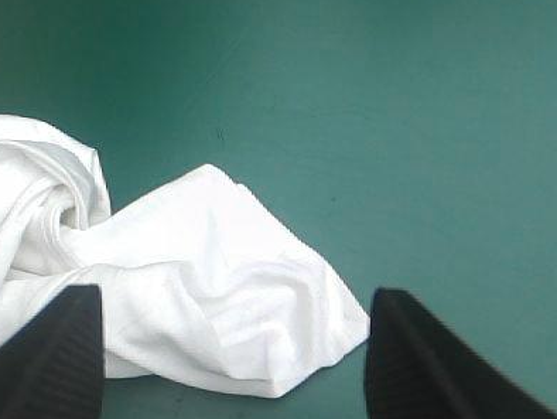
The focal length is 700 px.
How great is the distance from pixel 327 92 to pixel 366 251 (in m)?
0.10

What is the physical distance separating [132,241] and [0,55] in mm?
153

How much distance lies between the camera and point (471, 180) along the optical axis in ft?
1.29

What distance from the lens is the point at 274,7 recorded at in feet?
1.40

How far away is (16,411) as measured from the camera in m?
0.08

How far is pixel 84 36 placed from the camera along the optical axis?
1.387ft

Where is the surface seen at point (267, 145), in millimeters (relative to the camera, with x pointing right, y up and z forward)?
(-6, 37, 399)

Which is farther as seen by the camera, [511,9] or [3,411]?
[511,9]

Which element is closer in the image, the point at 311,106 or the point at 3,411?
the point at 3,411

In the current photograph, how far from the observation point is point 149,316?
0.30 m

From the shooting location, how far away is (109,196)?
1.283ft

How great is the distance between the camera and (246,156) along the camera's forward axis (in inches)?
15.64

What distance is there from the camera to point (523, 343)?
366mm

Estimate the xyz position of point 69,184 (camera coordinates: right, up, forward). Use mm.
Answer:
(-101, 12, 333)

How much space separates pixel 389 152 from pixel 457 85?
0.06 metres

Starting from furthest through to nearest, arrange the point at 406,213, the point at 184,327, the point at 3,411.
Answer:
the point at 406,213 → the point at 184,327 → the point at 3,411

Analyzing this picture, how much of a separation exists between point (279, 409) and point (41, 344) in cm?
27.6

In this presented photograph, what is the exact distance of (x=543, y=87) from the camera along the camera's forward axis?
40.9cm

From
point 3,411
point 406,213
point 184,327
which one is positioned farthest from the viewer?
point 406,213

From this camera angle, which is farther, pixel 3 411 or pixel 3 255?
pixel 3 255

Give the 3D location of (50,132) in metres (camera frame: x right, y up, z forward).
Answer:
(-0.127, 0.043, 0.381)

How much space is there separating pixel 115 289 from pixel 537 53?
0.28 meters

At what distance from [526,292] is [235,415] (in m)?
0.16
